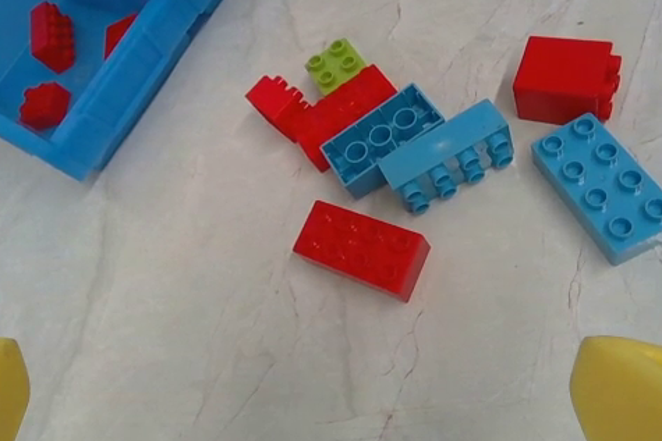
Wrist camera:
- In the camera's view, should the gripper head left or right to get from the blue lego @ x=611, y=194 to the red lego @ x=375, y=252?
- Left.
- To set a sponge in the opposite half of the image from the blue lego @ x=611, y=194, should the robot put it in the left or right half?
- Left.
